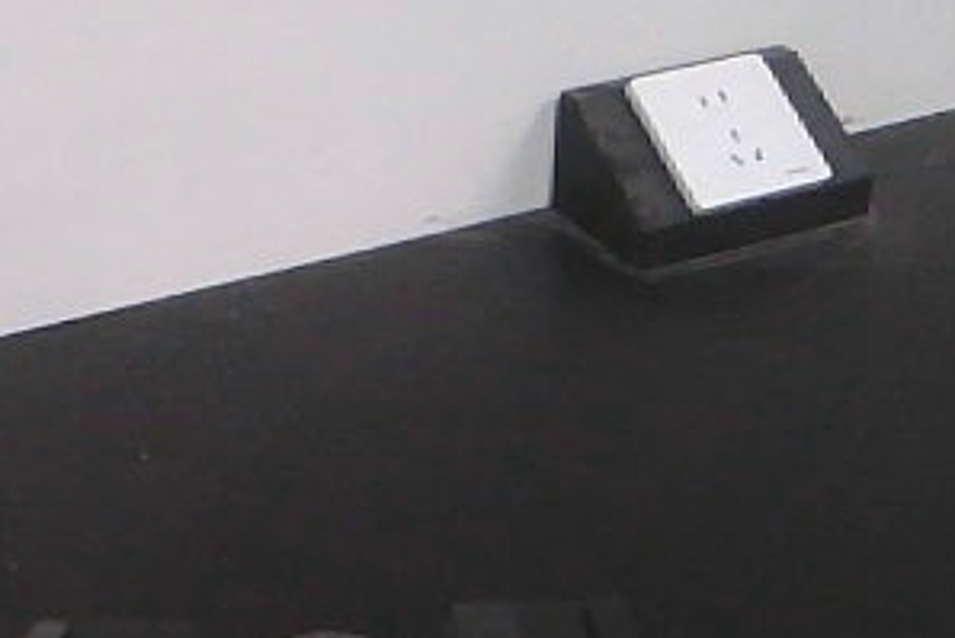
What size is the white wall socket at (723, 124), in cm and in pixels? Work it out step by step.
Real size ≈ 8.3 cm
Endpoints: (690, 68), (765, 195)
Apparent size = sqrt((765 - 690)^2 + (195 - 68)^2) = 147 px
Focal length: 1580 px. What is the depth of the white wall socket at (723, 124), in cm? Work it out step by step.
Depth = focal length * real size / apparent size = 1580 * 8.3 / 147 = 89.2 cm
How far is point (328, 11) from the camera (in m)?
0.761
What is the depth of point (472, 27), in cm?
80.0
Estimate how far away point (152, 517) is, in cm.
64.2
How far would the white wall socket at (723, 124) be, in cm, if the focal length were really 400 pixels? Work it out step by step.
Depth = focal length * real size / apparent size = 400 * 8.3 / 147 = 22.6 cm
